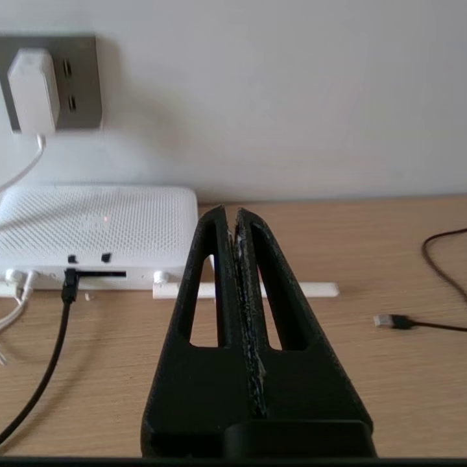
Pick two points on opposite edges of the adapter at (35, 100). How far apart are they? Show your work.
Physical size ≈ 7.5 cm
Opposite edges: (27, 48), (41, 136)
Size in pixels = sqrt((41 - 27)^2 + (136 - 48)^2) = 89 px
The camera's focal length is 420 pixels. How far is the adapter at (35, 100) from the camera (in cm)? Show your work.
Distance = focal length * physical size / size in pixels = 420 * 7.5 / 89 = 35.4 cm
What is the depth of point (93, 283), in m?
0.387
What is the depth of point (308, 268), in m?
0.454
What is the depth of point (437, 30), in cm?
42.8
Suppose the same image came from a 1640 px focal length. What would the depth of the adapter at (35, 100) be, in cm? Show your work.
Distance = focal length * physical size / size in pixels = 1640 * 7.5 / 89 = 138.2 cm
